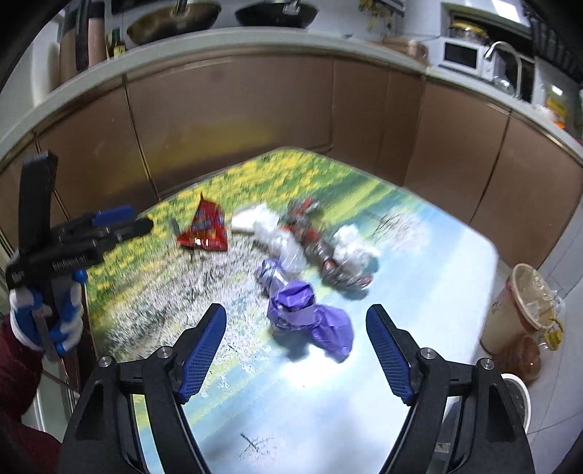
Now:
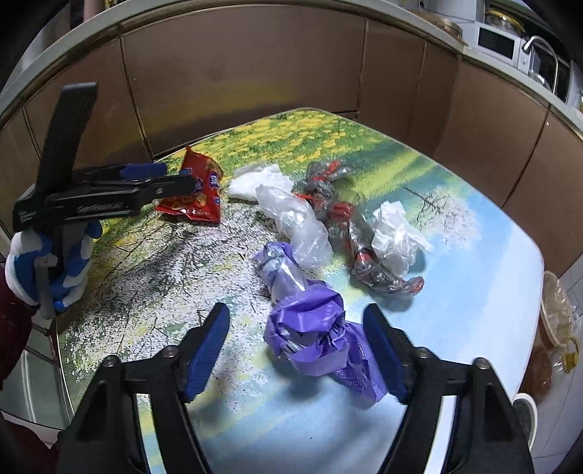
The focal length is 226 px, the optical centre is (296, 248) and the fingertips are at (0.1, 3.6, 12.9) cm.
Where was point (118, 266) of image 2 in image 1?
[149, 284]
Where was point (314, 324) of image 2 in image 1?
[296, 301]
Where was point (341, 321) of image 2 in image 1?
[313, 301]
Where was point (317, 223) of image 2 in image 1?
[296, 244]
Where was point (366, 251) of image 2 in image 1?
[330, 260]
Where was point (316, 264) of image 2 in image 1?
[296, 270]
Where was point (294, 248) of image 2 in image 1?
[281, 261]
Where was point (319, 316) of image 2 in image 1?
[299, 297]
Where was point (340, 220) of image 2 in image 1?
[311, 241]
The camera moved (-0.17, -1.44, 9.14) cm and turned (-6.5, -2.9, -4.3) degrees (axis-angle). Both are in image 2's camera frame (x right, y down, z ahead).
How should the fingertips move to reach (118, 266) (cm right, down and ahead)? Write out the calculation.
Match in image 1: (149, 284)
Lens distortion: too large to triangulate
Depth by eye ≈ 19.0 cm
Right of the camera ≈ -19.5 cm
Down from the camera ≈ 2.0 cm
Offset = (right, down, depth) - fingertips = (-19.5, 2.0, 19.0) - (0.1, 3.6, 12.9) = (-19.6, -1.6, 6.1) cm
Between the fingers? no
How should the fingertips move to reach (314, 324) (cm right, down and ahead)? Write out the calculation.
Match in image 1: (296, 301)
Lens distortion: small
Corrected for the turn = (296, 301) rotated by (6.5, 2.9, 4.3) degrees = (304, 275)
Disparity in y = 275 - 324 = -49 px
Pixels from centre = 275 - 248 = 27 px
Depth = (focal length · move down - pixels from centre · move ahead) / disparity = (226 · (-1.44) - 27 · 9.14) / (-49) = (-325.44 - 246.78) / (-49) = -572.22 / (-49) = 11.7 cm
Right of the camera ≈ 1.0 cm
Down from the camera ≈ 4.1 cm
Offset = (right, down, depth) - fingertips = (1.0, 4.1, 11.7) - (0.1, 3.6, 12.9) = (0.9, 0.5, -1.2) cm
Between the fingers? yes
